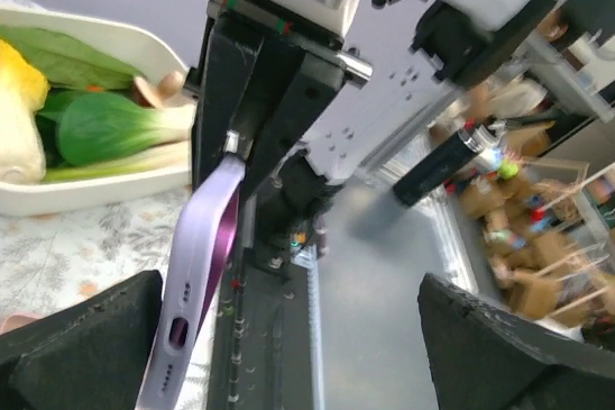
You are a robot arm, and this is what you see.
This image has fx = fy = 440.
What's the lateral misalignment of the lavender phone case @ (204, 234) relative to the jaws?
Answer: 2.3 cm to the left
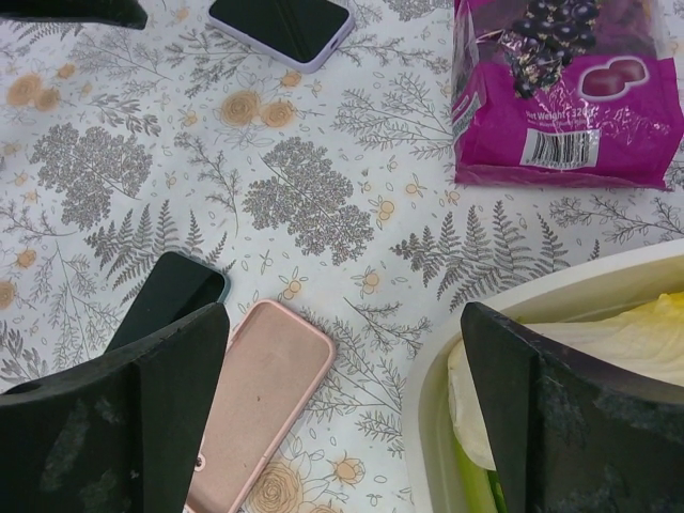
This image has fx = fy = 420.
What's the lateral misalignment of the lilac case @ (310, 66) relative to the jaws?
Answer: 3.0 cm to the left
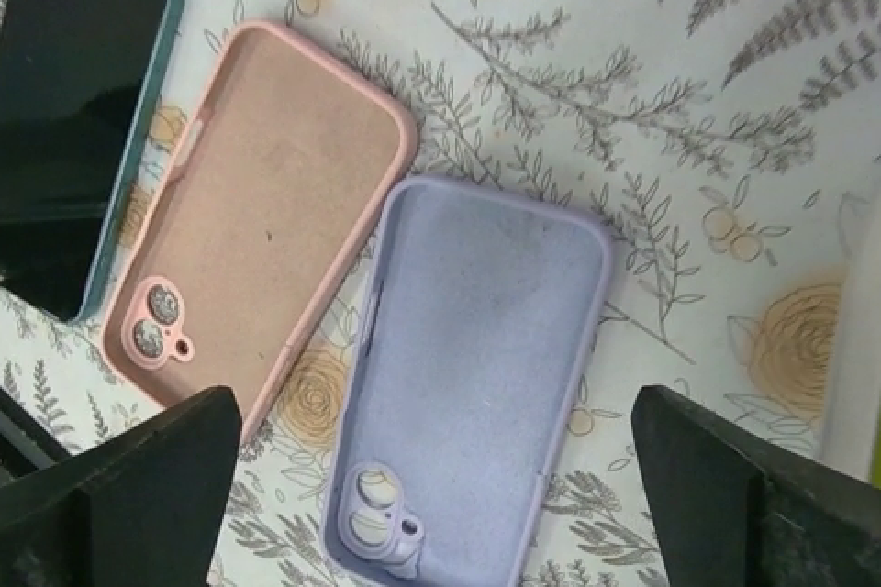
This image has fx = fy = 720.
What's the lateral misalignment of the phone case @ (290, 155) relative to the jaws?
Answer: 4.9 cm to the left
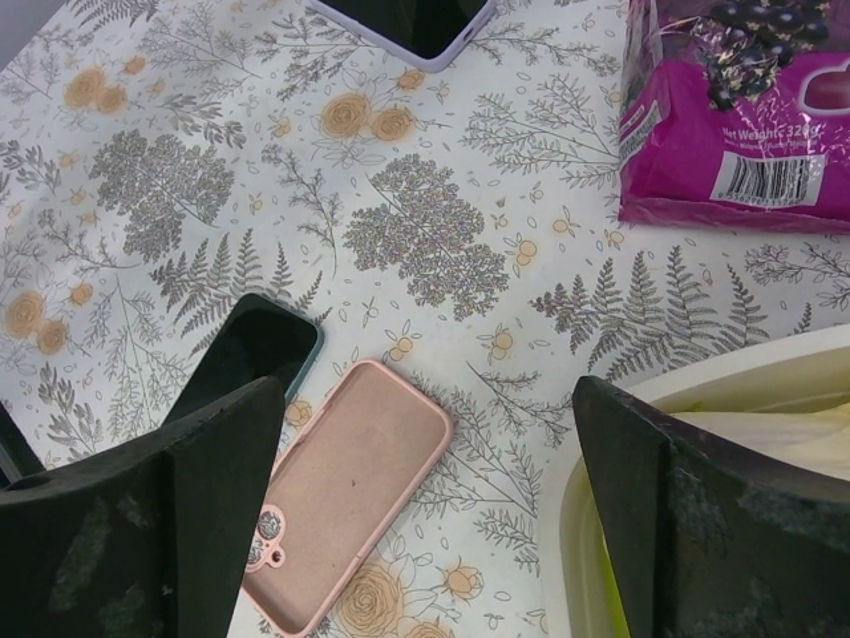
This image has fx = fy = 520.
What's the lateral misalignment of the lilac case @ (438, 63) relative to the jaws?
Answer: 0.9 cm to the right
